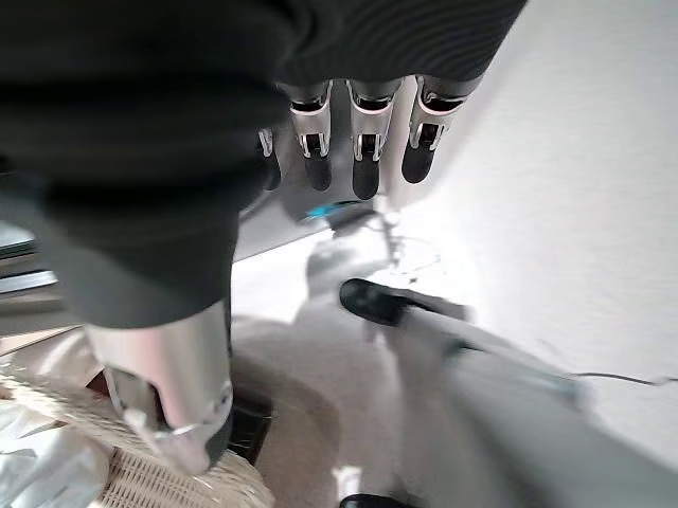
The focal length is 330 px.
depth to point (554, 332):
55.9 cm
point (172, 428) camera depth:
7.5 cm
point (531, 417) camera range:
19.5 cm
